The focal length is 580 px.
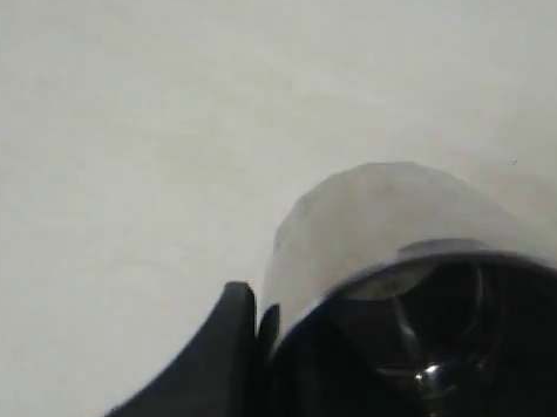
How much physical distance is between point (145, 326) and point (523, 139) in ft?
0.748

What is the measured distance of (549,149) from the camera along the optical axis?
1.016 ft

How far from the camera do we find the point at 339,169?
325 mm

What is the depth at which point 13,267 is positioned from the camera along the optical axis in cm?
34.8

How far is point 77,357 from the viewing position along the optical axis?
327 millimetres

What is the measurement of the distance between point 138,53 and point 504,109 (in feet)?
0.737

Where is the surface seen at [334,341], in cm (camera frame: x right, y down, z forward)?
(0.9, 2.1, 9.3)

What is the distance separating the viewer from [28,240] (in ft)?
1.150

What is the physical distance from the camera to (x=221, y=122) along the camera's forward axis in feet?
1.135

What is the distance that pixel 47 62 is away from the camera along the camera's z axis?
382 mm

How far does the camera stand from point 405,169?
0.310m

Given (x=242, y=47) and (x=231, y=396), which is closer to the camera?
(x=231, y=396)

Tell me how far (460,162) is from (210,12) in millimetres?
182

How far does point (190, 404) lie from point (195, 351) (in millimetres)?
16

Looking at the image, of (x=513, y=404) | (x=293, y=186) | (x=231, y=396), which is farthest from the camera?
(x=293, y=186)

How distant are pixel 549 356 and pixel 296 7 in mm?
271

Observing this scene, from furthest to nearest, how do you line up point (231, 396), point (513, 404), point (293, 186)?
point (293, 186) > point (513, 404) > point (231, 396)

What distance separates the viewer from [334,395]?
0.251ft

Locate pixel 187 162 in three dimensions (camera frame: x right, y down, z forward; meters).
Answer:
(-0.055, -0.028, 0.343)

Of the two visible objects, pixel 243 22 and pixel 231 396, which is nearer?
pixel 231 396

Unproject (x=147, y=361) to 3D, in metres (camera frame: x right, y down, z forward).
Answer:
(-0.072, 0.083, 0.319)

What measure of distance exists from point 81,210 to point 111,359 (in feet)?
0.297

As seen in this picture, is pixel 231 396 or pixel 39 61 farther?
pixel 39 61
